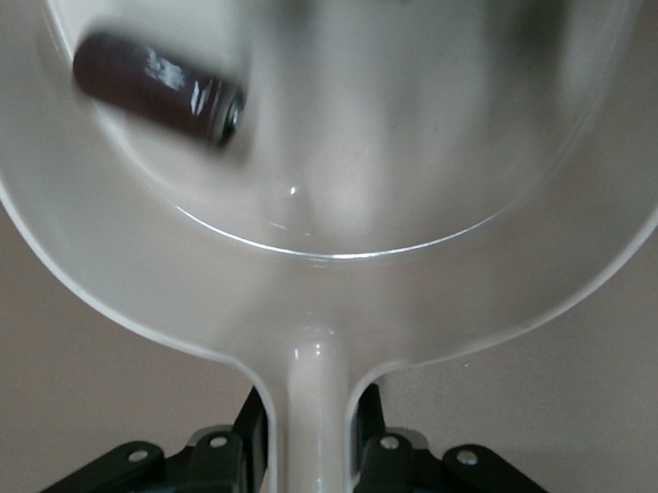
### Pixel 100,263: more than 8.7 centimeters from the lens or not? (yes/no)
yes

### Which is closer to the camera if you compare pixel 5,382 and pixel 161,223?
pixel 161,223

### Please estimate how far pixel 332,316 lies from pixel 100,263.
7.9 centimeters

### How much further from the lens than pixel 450,64 is pixel 374,251?
2.4 centimeters

### Let me check the distance from pixel 436,305 to pixel 450,64.
8.5 centimeters

### I need the actual distance from pixel 374,251 to pixel 161,223, not the on-screen one.
8.3 centimeters

### How far is pixel 332,316 from me, looking through this camera?
15.9 centimeters

### depth from camera for pixel 436,305
15.4 centimeters

